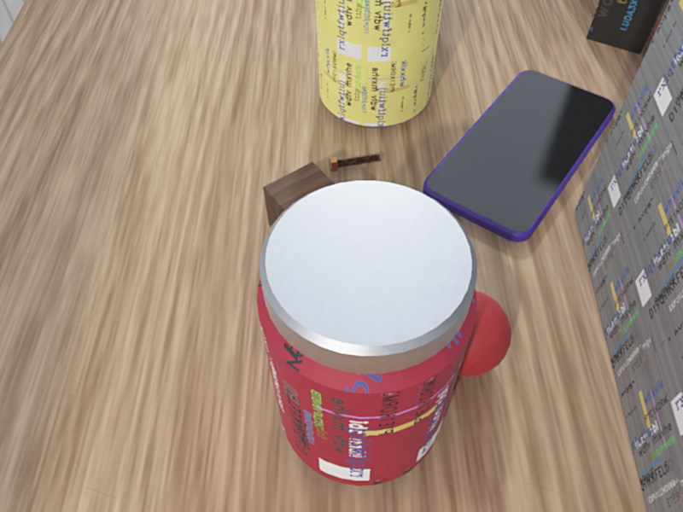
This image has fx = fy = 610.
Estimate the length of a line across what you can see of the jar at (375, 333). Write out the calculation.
True size ≈ 6.5 cm
Edges: (262, 333), (470, 333)
Size in pixels = 470 - 262 = 208 px
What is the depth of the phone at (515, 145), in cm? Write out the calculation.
True size ≈ 6.9 cm
Edges: (478, 120), (567, 181)
Size in pixels = sqrt((567 - 478)^2 + (181 - 120)^2) = 108 px
Distance = focal length * true size / size in pixels = 610 * 6.9 / 108 = 39.0 cm
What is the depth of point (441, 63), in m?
0.435
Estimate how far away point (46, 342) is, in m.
0.300
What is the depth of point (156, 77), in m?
0.427
